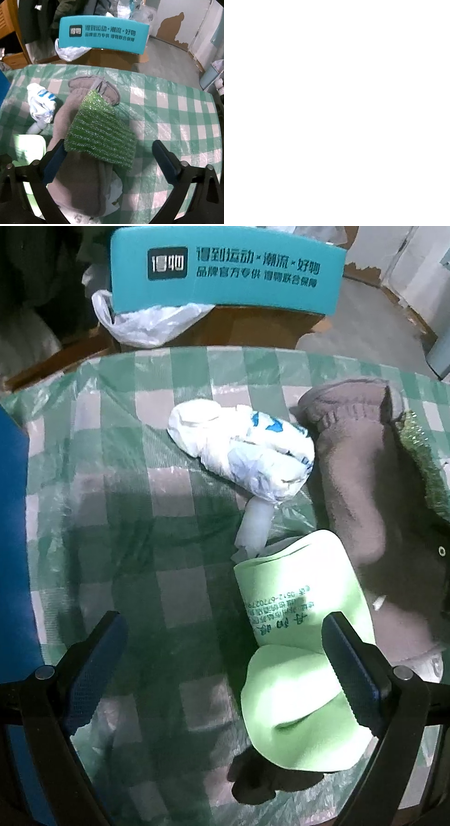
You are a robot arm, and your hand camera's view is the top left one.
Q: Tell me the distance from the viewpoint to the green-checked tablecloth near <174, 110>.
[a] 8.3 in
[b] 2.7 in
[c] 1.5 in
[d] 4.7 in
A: a
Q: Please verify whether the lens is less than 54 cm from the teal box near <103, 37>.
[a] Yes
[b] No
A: a
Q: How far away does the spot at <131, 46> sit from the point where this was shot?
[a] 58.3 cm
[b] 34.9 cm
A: b
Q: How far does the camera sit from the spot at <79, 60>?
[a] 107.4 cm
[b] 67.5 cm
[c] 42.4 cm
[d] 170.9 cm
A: c
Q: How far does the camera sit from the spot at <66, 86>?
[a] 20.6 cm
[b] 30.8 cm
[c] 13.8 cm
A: a
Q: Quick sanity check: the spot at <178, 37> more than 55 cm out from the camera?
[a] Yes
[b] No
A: a
